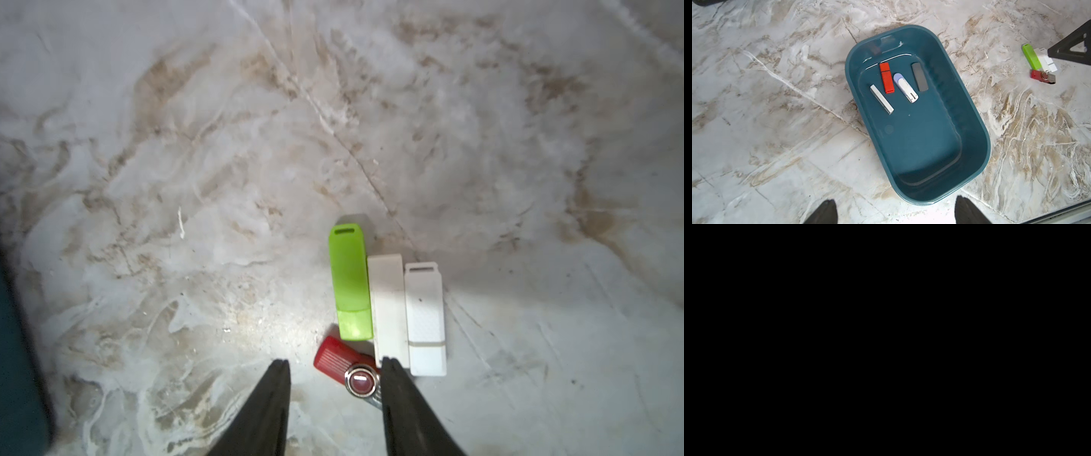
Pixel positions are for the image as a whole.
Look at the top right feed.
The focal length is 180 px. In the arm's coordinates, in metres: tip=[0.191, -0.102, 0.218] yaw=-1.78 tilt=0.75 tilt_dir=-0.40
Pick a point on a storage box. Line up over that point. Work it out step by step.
Storage box: at (918, 139)
Where the gripper would land: (875, 172)
Offset right in the picture ≈ 0.074 m
Offset up in the picture ≈ 0.050 m
Picture right, in the arm's axes = (cos(yaw), sin(yaw)) = (cos(-1.78), sin(-1.78)) = (-0.208, -0.978)
Picture up, in the arm's axes = (-sin(yaw), cos(yaw)) = (0.978, -0.208)
Move = offset right · picture right + offset up · picture up = 0.074 · (-0.208, -0.978) + 0.050 · (0.978, -0.208) = (0.034, -0.083) m
New position = tip + move = (0.191, -0.102) + (0.034, -0.083) = (0.225, -0.185) m
Distance to move = √(0.034² + (-0.083)²) = 0.090 m
Lined up already (within 0.02 m)? 0.090 ≥ 0.02, so no
